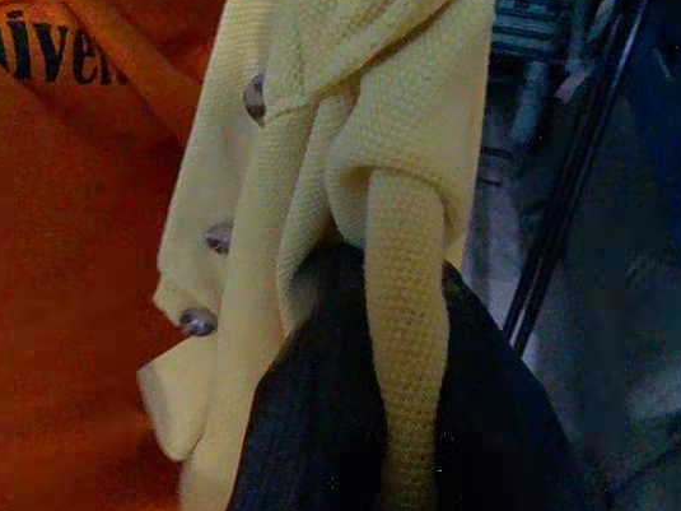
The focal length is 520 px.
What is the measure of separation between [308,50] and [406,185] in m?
0.026

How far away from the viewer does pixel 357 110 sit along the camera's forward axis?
6.6 cm

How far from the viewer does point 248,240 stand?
0.311ft

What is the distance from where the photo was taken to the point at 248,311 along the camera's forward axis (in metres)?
0.101

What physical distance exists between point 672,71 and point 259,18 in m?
0.652

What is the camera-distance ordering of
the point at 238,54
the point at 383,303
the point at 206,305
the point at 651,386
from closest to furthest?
the point at 383,303
the point at 238,54
the point at 206,305
the point at 651,386

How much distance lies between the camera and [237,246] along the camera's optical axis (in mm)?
97

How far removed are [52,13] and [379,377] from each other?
167 mm

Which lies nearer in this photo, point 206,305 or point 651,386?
point 206,305

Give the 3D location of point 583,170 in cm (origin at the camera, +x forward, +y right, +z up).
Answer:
(65.6, 31.1, 10.9)

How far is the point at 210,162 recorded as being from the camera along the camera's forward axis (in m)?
0.113

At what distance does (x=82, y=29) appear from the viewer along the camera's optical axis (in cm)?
16.5

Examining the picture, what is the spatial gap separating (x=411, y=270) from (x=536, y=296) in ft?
2.333

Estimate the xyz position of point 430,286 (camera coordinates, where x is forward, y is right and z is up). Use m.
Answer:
(0.061, 0.011, -0.004)

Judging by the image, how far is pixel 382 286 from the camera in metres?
0.061

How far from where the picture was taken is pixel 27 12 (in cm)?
16.0

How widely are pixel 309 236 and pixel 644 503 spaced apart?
0.706m

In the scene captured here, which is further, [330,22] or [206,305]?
[206,305]

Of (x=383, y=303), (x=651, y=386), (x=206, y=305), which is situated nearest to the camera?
(x=383, y=303)

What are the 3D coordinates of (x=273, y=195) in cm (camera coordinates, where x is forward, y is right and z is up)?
(8.8, -1.2, 1.0)

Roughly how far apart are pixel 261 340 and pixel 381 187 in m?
0.052

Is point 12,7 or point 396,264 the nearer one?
point 396,264

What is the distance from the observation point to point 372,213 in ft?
0.206
